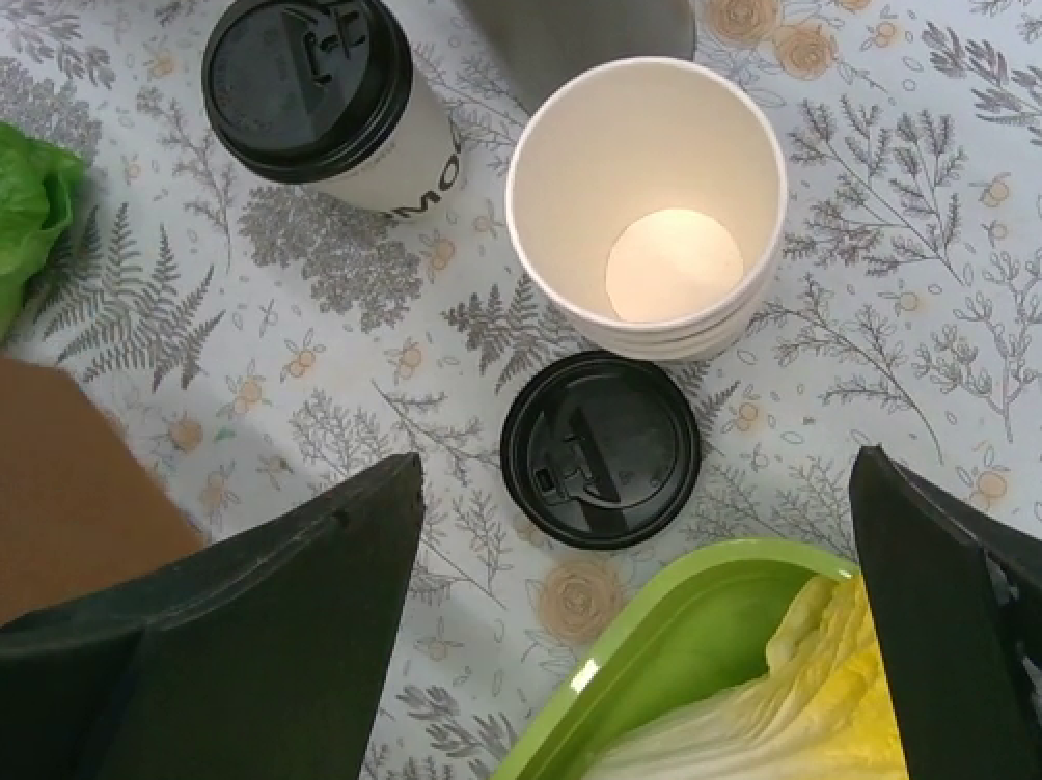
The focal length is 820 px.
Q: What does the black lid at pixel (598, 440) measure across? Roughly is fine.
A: 9 centimetres
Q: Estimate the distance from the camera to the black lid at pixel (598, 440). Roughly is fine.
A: 39 centimetres
